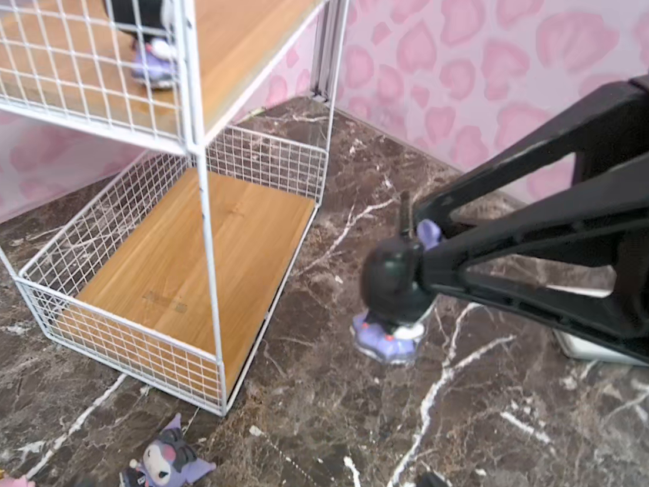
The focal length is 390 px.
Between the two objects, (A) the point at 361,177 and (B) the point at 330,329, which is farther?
(A) the point at 361,177

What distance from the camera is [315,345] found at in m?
0.392

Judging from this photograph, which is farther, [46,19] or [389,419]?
[389,419]

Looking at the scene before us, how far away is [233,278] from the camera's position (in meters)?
0.419

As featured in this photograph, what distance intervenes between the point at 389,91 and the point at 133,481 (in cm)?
71.2

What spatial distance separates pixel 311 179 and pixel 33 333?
0.398 metres

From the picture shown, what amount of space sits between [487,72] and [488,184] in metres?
0.563

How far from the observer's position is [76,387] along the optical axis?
31.7cm

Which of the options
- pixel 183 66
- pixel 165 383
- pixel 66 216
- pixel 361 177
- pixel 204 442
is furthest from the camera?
pixel 361 177

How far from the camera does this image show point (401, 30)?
0.719 m

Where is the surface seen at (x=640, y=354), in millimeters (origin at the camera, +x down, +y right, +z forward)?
(34, 99, 147)

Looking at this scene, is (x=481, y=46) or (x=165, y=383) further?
(x=481, y=46)

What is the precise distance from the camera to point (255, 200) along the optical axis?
1.691 ft

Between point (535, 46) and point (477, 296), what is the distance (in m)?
0.574

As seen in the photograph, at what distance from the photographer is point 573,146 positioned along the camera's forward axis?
0.164 metres

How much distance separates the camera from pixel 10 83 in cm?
17.8

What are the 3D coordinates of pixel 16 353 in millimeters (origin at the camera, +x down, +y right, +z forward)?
(99, -296, 328)

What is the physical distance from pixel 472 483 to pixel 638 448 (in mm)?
152

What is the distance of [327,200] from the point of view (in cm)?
56.0

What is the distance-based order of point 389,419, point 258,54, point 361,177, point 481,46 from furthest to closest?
point 481,46 → point 361,177 → point 389,419 → point 258,54

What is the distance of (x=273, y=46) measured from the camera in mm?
235

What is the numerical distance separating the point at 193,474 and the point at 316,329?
0.179m

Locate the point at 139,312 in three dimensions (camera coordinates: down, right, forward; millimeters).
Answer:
(65, -188, 369)
